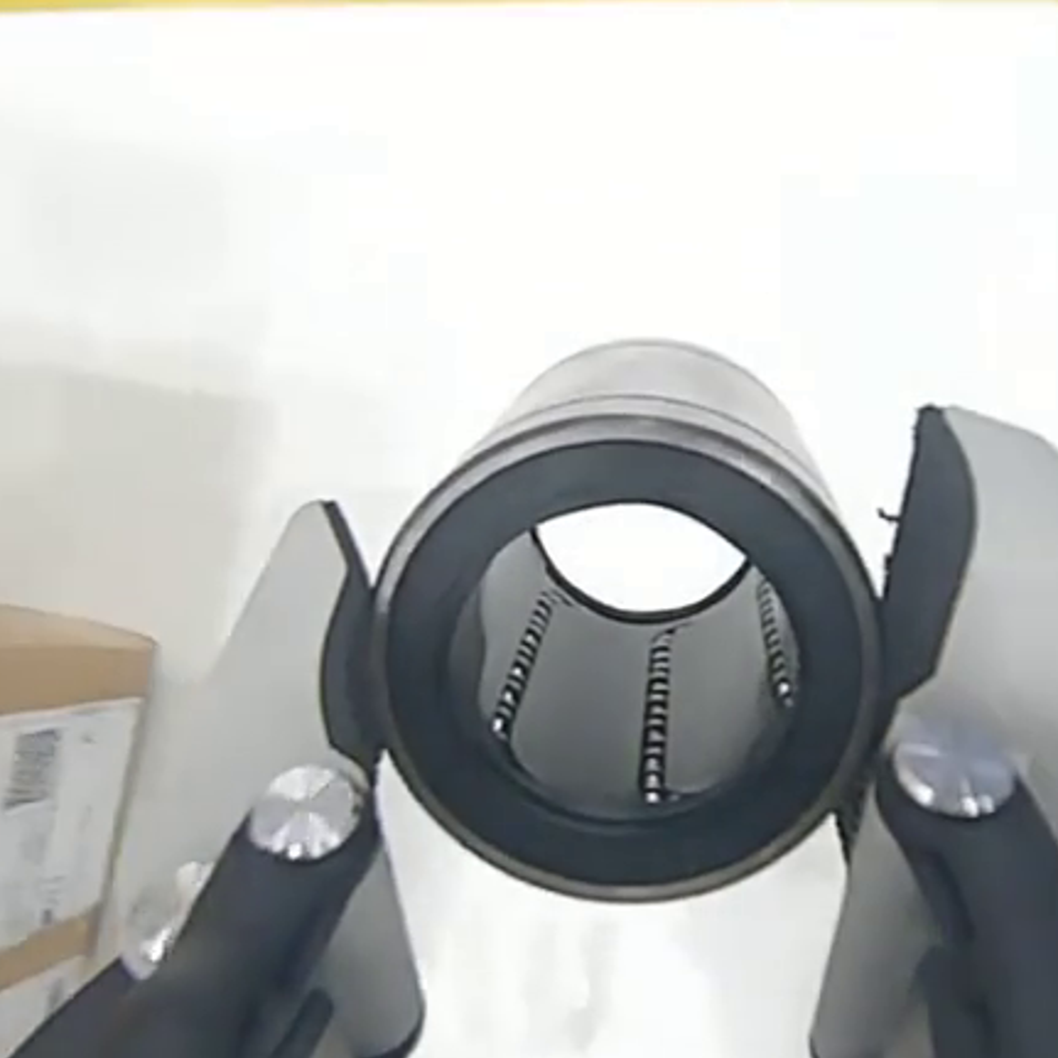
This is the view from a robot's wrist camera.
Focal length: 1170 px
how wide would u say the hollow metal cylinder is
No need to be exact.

Probably around 5 cm.

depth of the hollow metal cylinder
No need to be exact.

That's 13 cm.

